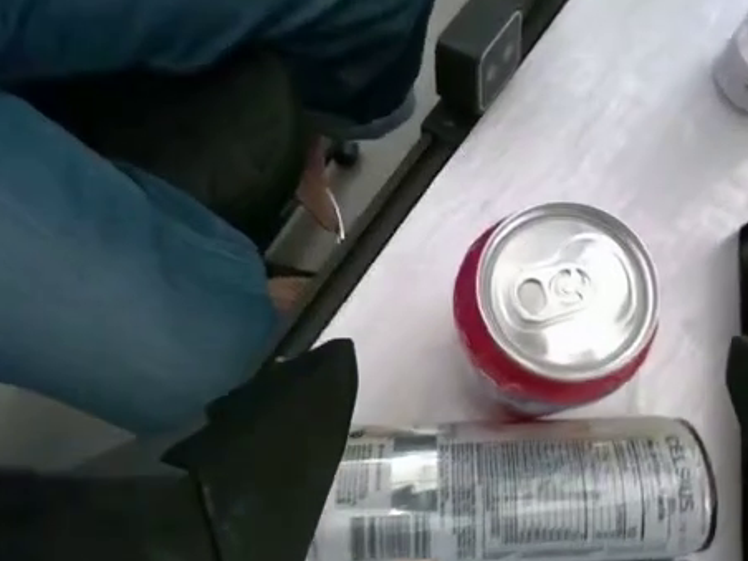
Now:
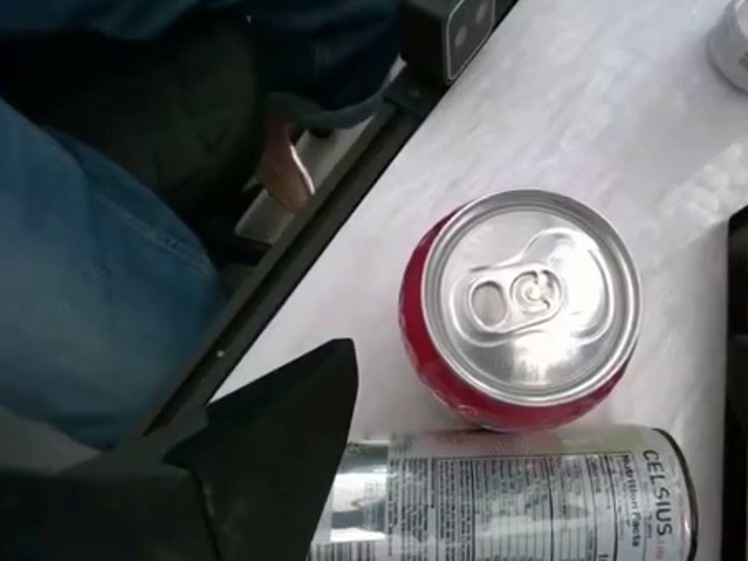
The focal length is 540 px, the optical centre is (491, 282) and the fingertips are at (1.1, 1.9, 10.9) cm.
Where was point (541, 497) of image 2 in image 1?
[575, 476]
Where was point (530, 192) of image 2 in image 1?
[563, 204]
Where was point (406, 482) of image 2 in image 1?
[454, 464]
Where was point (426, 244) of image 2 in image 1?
[477, 248]
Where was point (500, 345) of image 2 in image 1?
[541, 330]
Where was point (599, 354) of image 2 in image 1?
[626, 338]
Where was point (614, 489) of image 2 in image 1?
[640, 469]
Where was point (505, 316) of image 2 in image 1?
[545, 306]
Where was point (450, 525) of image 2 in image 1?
[495, 500]
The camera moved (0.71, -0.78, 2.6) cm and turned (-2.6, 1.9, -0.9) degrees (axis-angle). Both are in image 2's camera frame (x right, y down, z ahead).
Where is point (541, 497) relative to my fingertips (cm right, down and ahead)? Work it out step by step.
In image 1: (575, 476)
Lens distortion: small
Without the rotation = (575, 476) rotated by (2.6, -1.9, 0.9) degrees = (553, 449)
Parallax in y = 449 − 497 = -48 px
Pixels from centre = 449 − 282 = 167 px
Depth = (focal length × move down − pixels from centre × move ahead) ÷ parallax = (540 × (-0.78) − 167 × 2.6) ÷ (-48) = (-421.2 − 434.2) ÷ (-48) = -855.4 ÷ (-48) = 17.8 cm
Right of the camera = (x − centre x) × depth ÷ focal length = (541 − 491) × 17.8 ÷ 540 = 1.6 cm
Down from the camera = (y − centre y) × depth ÷ focal length = (497 − 282) × 17.8 ÷ 540 = 7.1 cm
Offset = (right, down, depth) − fingertips = (1.6, 7.1, 17.8) − (1.1, 1.9, 10.9) = (0.5, 5.2, 6.9) cm
Is that point where the fingertips would close? no
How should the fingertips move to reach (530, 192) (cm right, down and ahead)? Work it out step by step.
In image 1: (563, 204)
Lens distortion: small
Without the rotation = (563, 204) rotated by (2.6, -1.9, 0.9) degrees = (547, 180)
Parallax in x = 547 − 530 = 17 px
Pixels from centre = 547 − 491 = 56 px
Depth = (focal length × move right − pixels from centre × move ahead) ÷ parallax = (540 × 0.71 − 56 × 2.6) ÷ 17 = (383.4 − 145.6) ÷ 17 = 237.8 ÷ 17 = 14.0 cm
Right of the camera = (x − centre x) × depth ÷ focal length = (530 − 491) × 14.0 ÷ 540 = 1.0 cm
Down from the camera = (y − centre y) × depth ÷ focal length = (192 − 282) × 14.0 ÷ 540 = -2.3 cm
Offset = (right, down, depth) − fingertips = (1.0, -2.3, 14.0) − (1.1, 1.9, 10.9) = (-0.1, -4.2, 3.1) cm
Is that point where the fingertips would close? no
